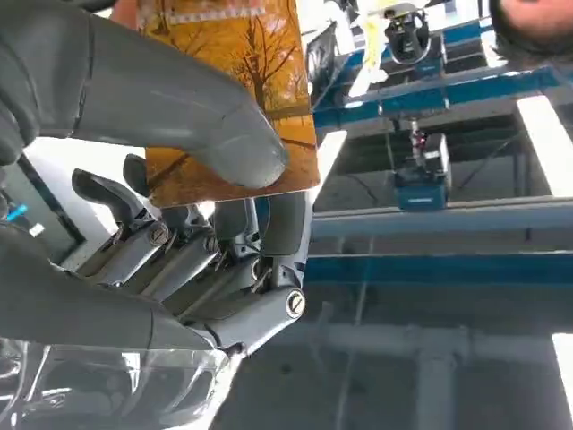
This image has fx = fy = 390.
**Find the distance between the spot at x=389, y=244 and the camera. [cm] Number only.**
247.8

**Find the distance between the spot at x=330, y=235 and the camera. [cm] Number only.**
262.7

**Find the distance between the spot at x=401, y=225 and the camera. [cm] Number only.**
235.8

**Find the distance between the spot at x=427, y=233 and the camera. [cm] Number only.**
235.0

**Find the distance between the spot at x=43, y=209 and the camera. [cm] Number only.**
339.7

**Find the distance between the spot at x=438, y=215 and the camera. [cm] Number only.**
223.9

